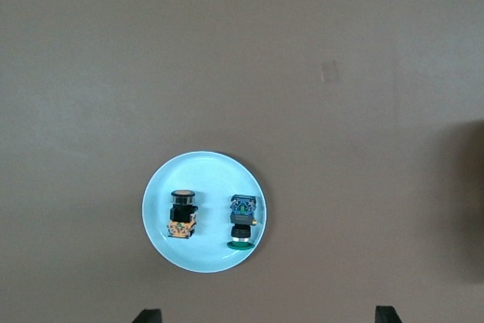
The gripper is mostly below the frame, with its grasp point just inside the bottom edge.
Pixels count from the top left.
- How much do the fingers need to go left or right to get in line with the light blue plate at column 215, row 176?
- left 0.108 m
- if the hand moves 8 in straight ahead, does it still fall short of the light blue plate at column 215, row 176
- yes
